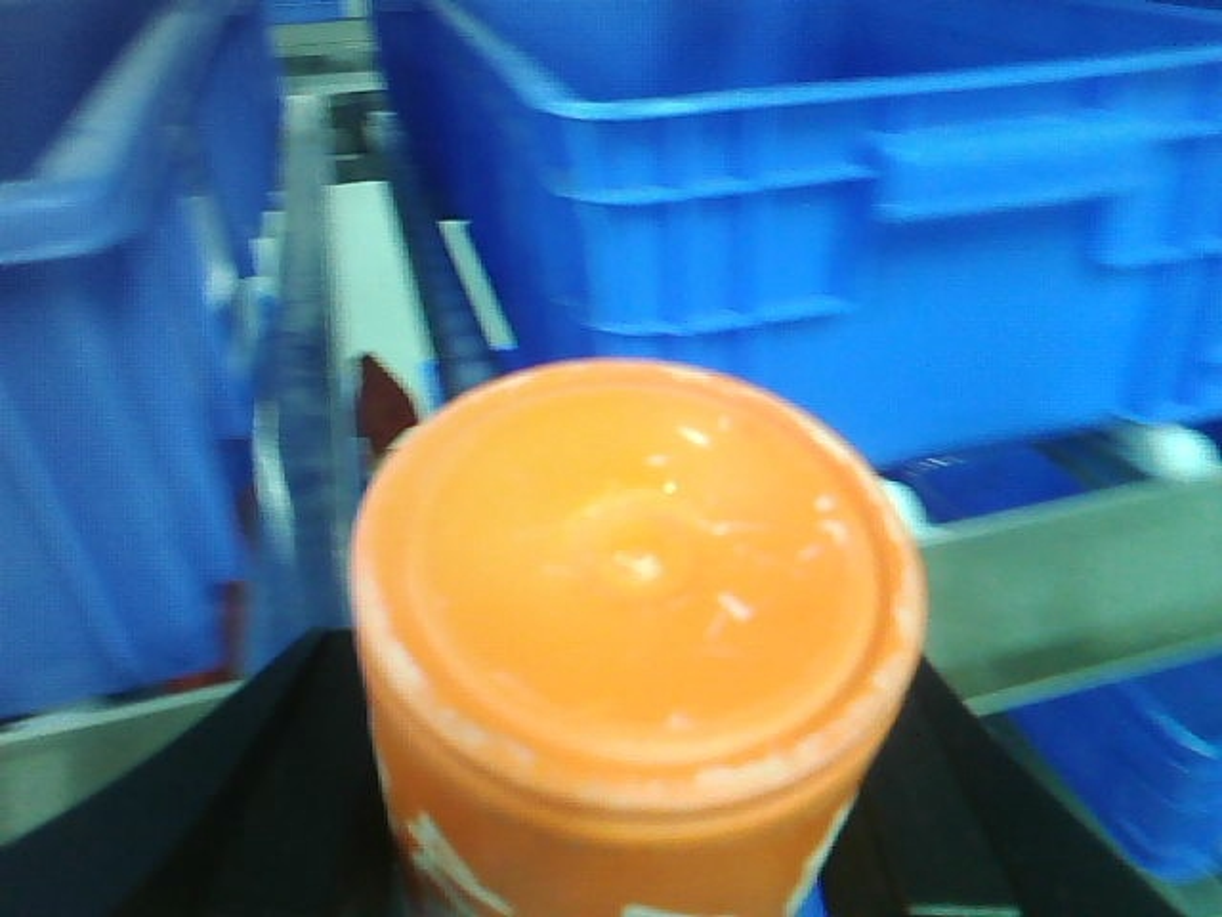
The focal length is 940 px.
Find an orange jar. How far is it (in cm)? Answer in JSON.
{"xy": [640, 575], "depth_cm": 8.2}
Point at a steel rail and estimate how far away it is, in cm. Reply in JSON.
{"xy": [1070, 575], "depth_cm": 37.4}
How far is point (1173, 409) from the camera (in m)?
0.419
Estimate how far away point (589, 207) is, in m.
0.319
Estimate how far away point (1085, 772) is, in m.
0.833
